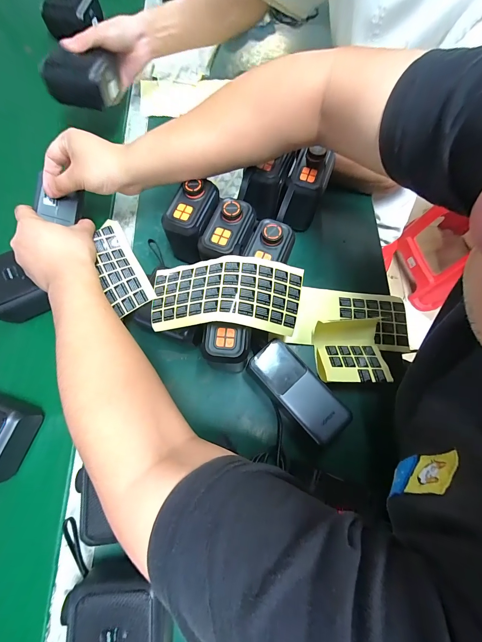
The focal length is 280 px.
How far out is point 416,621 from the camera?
0.100 m

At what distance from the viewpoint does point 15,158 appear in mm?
853

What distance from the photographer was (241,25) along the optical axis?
0.539 meters

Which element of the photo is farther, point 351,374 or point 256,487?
point 351,374

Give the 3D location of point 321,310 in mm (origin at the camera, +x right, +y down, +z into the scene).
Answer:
(116, -15, 407)

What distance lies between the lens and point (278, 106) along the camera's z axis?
0.292 m

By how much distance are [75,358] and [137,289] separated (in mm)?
143

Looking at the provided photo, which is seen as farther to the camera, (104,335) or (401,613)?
(104,335)

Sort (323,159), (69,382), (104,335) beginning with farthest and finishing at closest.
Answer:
(323,159), (104,335), (69,382)

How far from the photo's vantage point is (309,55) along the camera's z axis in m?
0.281

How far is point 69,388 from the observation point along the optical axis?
21.6 centimetres

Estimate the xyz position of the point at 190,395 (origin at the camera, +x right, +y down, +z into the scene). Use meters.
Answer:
(-0.069, 0.102, 0.378)

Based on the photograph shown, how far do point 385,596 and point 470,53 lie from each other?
13.37 inches

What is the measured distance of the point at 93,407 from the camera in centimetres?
20.0

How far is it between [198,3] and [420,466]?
2.420 feet

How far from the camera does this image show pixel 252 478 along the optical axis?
0.171 meters

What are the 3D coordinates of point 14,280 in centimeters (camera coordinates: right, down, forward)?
(-30.4, -5.4, 36.9)

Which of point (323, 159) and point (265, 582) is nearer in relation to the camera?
point (265, 582)

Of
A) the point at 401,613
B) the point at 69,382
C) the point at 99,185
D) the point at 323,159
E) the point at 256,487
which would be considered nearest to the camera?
the point at 401,613

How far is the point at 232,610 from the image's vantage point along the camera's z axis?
0.123 meters

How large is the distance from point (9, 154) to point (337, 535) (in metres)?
1.193

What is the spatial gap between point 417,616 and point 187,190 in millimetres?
397

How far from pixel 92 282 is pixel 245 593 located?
287mm
